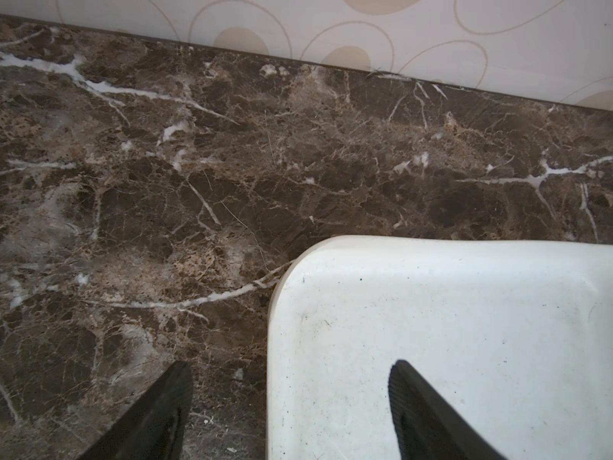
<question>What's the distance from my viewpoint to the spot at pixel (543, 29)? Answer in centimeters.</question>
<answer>26.0 cm</answer>
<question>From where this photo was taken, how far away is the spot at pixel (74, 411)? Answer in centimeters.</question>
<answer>17.1 cm</answer>
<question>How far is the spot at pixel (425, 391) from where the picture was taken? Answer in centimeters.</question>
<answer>7.9 cm</answer>
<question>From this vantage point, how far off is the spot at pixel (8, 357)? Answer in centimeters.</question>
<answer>16.7 cm</answer>
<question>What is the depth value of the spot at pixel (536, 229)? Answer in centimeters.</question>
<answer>29.1 cm</answer>
